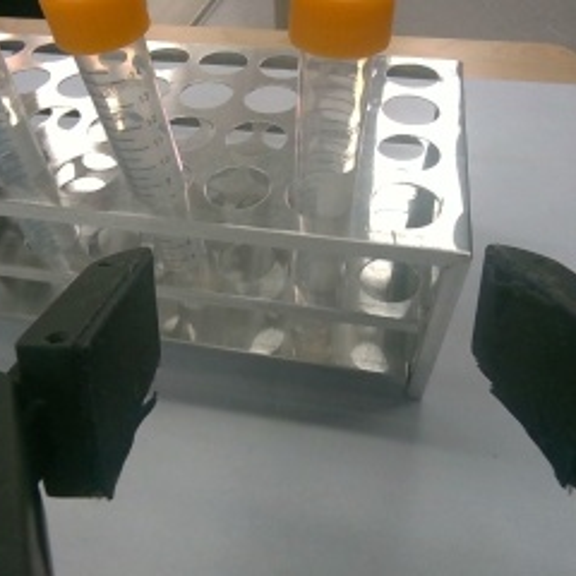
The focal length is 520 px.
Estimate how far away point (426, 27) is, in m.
1.946
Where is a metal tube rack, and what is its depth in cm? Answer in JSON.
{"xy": [229, 85], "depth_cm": 18.6}
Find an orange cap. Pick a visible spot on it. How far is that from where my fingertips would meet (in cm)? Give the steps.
Where the fingertips would meet: at (321, 318), depth ≈ 11.2 cm
Orange cap: at (94, 25), depth ≈ 10.4 cm
Ahead = object depth − fingertip depth = 10.4 − 11.2 = -0.8 cm
Right of the fingertips ≈ -4.6 cm
Down from the fingertips ≈ -5.9 cm
Straight-line distance = √(ahead² + right² + down²) = √((-0.8)² + (-4.6)² + (-5.9)²) = 7.5 cm
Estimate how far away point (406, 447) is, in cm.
17.2
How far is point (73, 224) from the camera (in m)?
0.163
